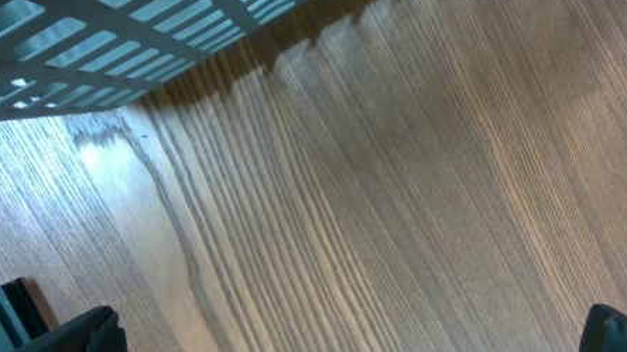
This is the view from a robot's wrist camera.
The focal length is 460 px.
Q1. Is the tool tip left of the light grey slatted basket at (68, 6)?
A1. no

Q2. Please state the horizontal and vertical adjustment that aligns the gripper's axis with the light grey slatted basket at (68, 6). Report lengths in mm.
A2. left by 86 mm and up by 56 mm

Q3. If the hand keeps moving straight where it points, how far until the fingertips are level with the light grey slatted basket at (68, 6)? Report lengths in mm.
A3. approx. 74 mm

